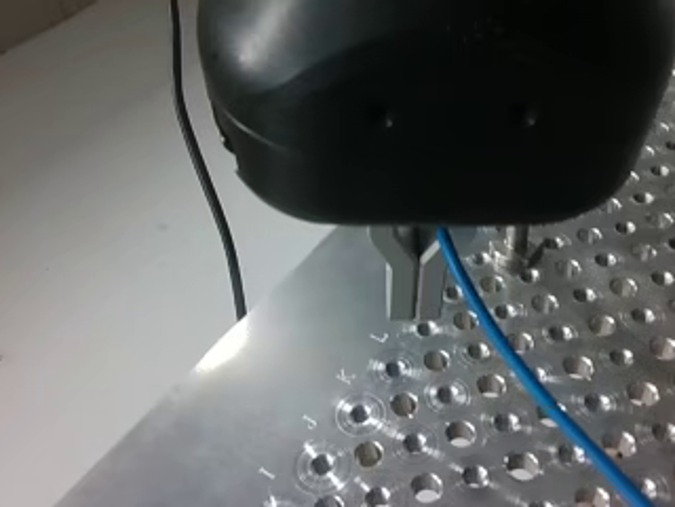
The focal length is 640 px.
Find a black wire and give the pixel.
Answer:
[214, 201]

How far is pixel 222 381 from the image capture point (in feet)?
0.717

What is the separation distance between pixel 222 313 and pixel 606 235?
0.998 metres

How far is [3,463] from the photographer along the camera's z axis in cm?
102.1

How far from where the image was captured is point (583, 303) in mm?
219

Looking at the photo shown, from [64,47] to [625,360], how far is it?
2328 mm

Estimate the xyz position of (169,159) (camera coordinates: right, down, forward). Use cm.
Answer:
(-40.5, -22.7, 158.3)

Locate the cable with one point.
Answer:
(511,360)

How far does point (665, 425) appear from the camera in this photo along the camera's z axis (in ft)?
0.597

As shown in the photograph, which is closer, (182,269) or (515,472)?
(515,472)

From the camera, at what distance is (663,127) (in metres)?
0.286

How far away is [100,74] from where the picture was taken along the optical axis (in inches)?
78.36

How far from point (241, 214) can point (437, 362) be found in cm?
120.2

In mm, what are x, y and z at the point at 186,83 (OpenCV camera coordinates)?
(-428, -483, 1870)

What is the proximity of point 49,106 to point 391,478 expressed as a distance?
195.7cm

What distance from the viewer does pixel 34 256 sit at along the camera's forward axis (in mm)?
1389

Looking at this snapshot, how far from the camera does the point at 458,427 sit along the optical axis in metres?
0.193

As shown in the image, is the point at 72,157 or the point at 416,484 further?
the point at 72,157

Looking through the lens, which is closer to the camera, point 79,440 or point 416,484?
point 416,484
